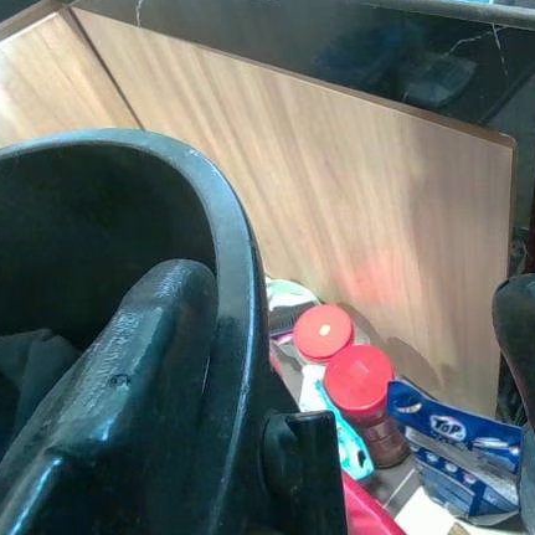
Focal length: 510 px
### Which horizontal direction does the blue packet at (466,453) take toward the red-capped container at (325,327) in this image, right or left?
left

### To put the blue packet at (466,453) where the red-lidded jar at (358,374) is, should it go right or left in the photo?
left

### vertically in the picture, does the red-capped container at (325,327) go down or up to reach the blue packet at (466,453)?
down

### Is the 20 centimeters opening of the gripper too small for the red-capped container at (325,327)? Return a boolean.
false

